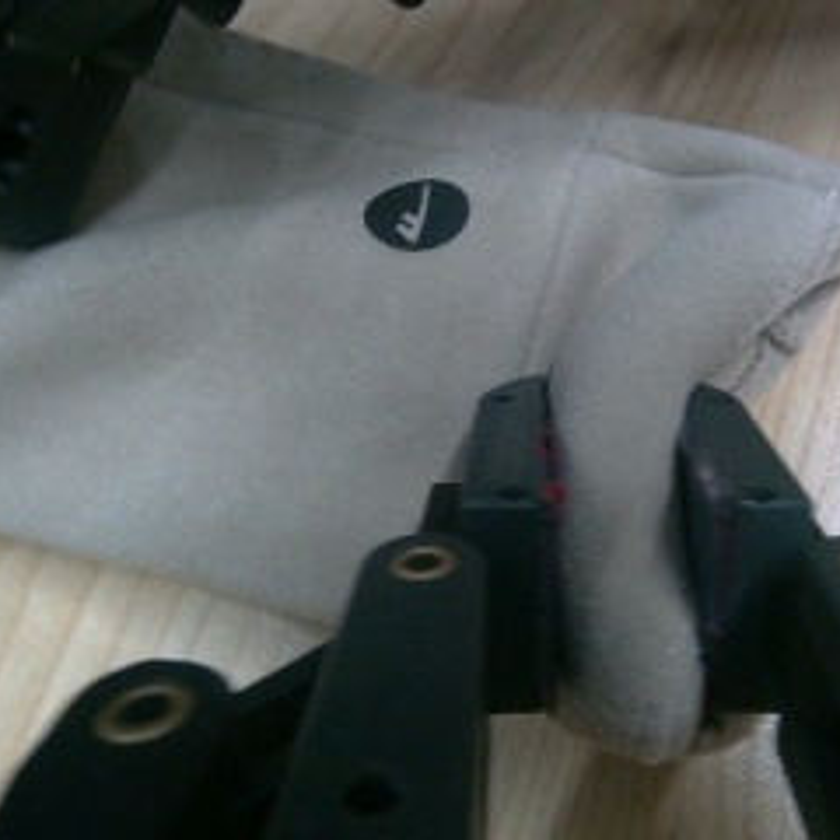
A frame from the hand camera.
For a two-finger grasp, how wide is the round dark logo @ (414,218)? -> 17 millimeters.
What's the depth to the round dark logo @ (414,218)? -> 127 millimeters.
